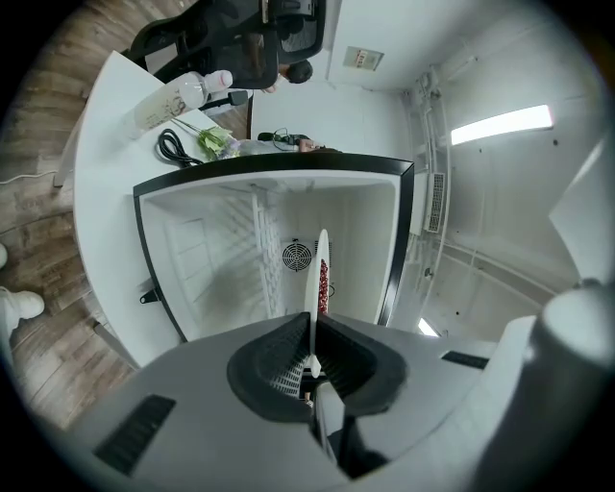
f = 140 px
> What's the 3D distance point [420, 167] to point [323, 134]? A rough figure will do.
191 centimeters
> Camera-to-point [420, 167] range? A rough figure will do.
214 centimeters
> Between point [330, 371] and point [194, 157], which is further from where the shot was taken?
point [194, 157]
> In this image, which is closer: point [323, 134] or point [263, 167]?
point [263, 167]
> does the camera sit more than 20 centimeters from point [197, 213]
yes
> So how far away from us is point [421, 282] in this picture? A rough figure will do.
237 centimeters
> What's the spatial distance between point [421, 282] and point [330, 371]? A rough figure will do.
323 centimeters
